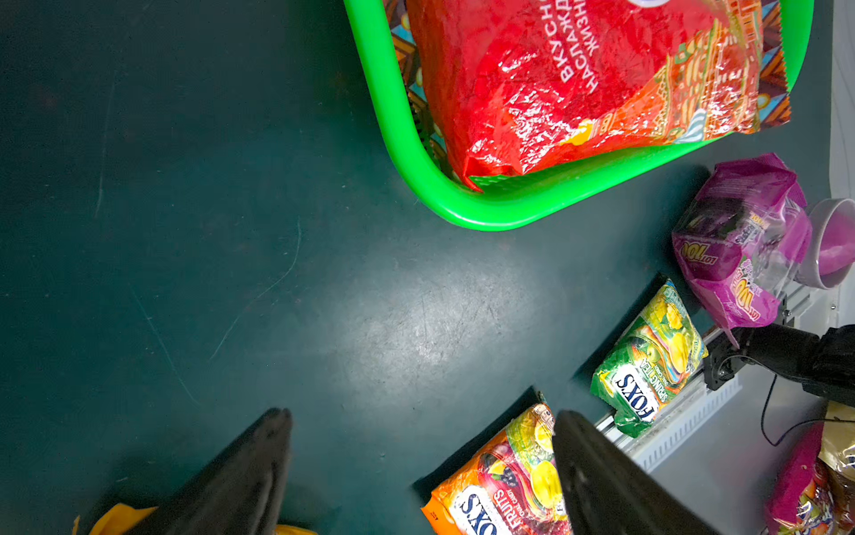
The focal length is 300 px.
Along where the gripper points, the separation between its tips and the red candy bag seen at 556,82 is 11.8 centimeters.
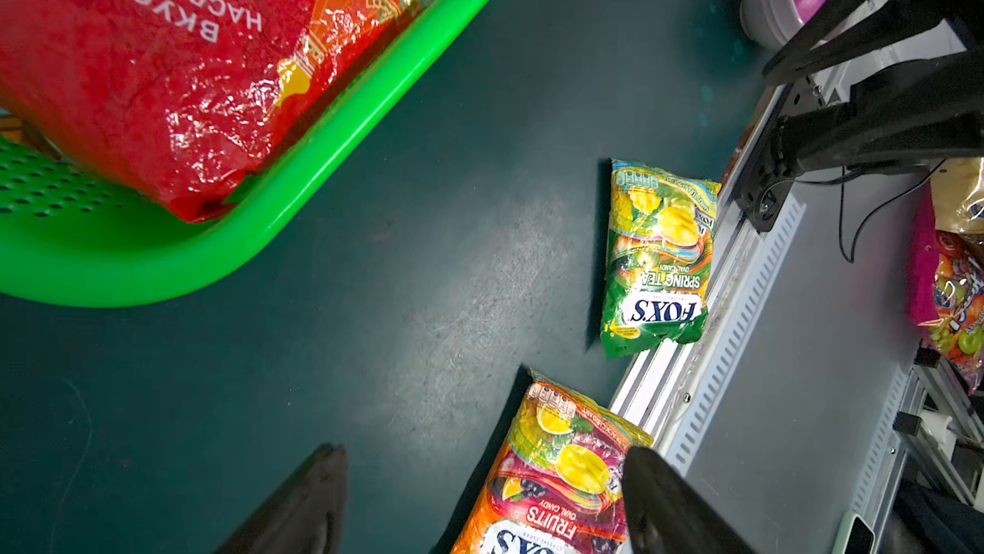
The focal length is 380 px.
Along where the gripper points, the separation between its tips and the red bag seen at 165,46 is 9.6 centimeters.
